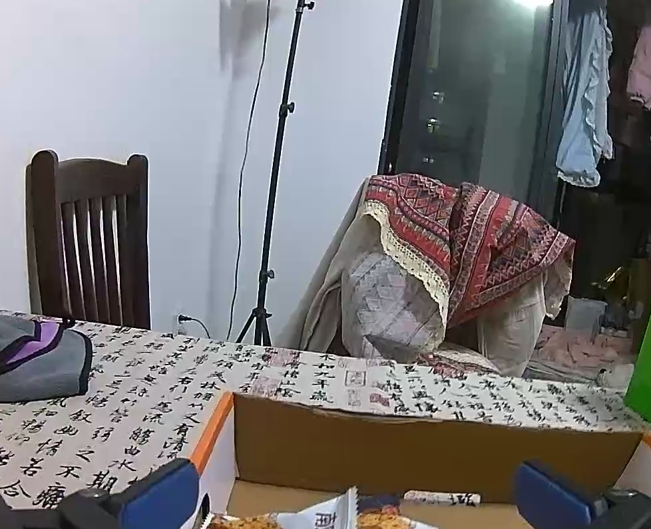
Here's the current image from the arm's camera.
Camera-to-point at x=189, y=65 range? Measure in m. 1.32 m
does the point at x=90, y=317 sit further than 0.62 m away from the lens
Answer yes or no. Yes
From where this photo was taken, how far away is the point at x=531, y=65? Measure in m. 1.85 m
The point at x=518, y=24 and the point at x=154, y=172: which of them is farther from the lens? The point at x=518, y=24
Camera distance of the point at x=284, y=300? Measure in m. 1.78 m
How far into the scene is the point at x=636, y=183, counting from the camera? Measure in m. 2.95 m
Please give distance of the point at x=90, y=317 from the point at x=531, y=65. Measure in m. 1.88 m
